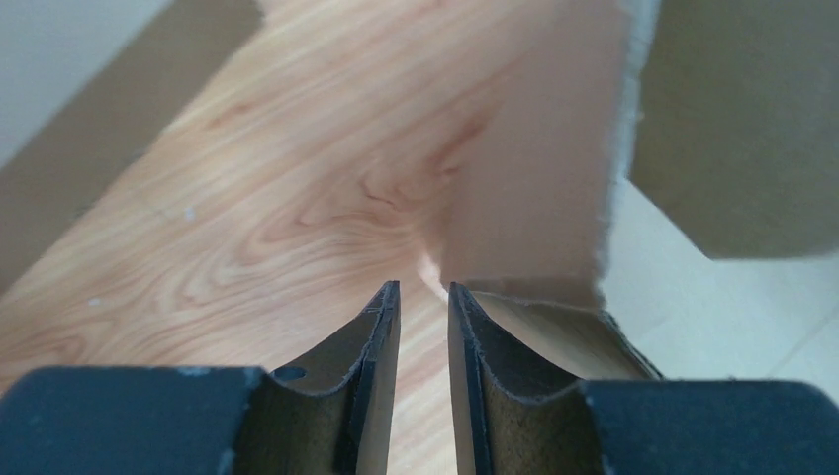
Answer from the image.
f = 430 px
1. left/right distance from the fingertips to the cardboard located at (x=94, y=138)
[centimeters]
14.5 cm to the left, approximately.
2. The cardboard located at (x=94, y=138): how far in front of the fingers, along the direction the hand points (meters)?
It's 0.071 m.
